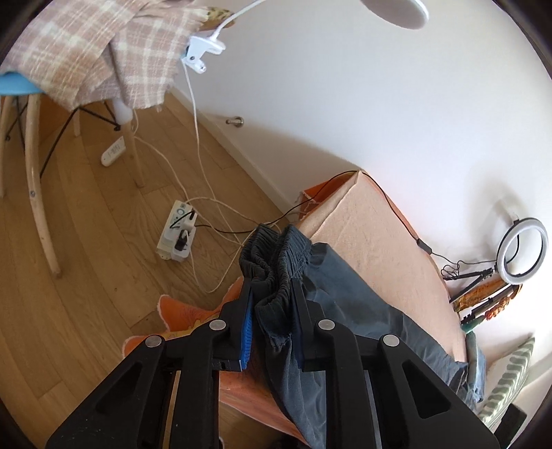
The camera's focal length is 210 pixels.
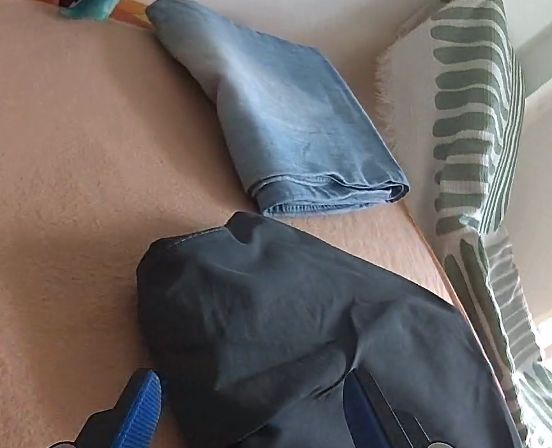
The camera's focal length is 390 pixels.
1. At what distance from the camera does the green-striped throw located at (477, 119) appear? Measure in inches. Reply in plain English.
Estimated at 23.6 inches.
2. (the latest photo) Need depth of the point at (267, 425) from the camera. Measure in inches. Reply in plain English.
It's 5.9 inches away.
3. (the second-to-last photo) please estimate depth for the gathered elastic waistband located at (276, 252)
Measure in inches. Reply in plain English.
5.7 inches or so.
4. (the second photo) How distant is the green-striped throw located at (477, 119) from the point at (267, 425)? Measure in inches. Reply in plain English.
It comes to 24.9 inches.
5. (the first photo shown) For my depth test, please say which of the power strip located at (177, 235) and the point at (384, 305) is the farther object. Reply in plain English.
I'd go with the power strip located at (177, 235).
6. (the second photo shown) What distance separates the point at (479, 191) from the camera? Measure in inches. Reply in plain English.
23.9 inches, roughly.
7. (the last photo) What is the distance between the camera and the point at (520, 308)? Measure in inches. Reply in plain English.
37.8 inches from the camera.
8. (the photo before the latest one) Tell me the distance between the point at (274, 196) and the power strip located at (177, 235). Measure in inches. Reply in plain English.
18.3 inches or so.
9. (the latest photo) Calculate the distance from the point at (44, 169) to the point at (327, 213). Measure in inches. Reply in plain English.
Just about 9.9 inches.
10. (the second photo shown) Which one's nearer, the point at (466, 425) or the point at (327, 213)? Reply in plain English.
That's the point at (466, 425).
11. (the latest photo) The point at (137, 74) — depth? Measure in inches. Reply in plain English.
Somewhere near 12.0 inches.
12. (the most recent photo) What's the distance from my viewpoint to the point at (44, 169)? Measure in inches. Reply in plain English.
Around 7.4 inches.
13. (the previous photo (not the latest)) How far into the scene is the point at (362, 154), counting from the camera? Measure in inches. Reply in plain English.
Maybe 23.6 inches.
